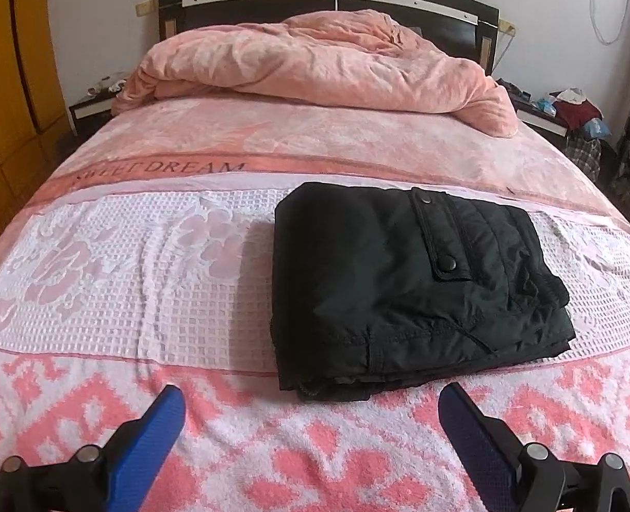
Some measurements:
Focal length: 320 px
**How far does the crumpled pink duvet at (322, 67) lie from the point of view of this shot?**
Approx. 30.8 inches

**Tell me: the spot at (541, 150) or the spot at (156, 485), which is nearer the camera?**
The spot at (156, 485)

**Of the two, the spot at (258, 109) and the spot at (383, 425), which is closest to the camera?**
The spot at (383, 425)

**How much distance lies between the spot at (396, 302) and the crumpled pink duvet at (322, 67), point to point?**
Approx. 30.6 inches

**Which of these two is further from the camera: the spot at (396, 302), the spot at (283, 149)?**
The spot at (283, 149)

